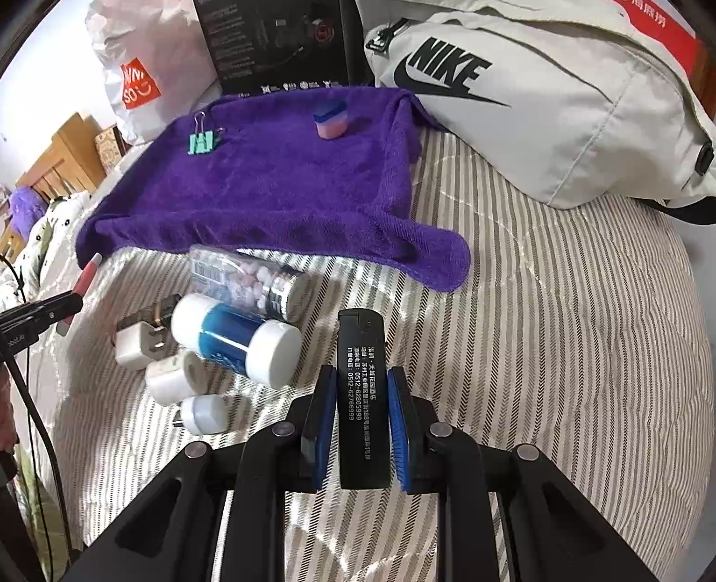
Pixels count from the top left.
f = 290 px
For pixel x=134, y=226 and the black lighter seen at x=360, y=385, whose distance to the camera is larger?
Pixel x=134, y=226.
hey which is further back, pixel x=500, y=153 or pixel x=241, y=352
Pixel x=500, y=153.
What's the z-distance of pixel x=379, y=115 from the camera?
~26.2 cm.
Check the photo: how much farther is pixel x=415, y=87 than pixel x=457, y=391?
~9.1 cm.
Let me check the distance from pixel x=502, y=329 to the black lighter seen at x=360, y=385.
~10.0 cm.
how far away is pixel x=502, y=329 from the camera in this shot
~15.8 cm.
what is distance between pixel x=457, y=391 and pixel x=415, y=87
~27.6 cm.
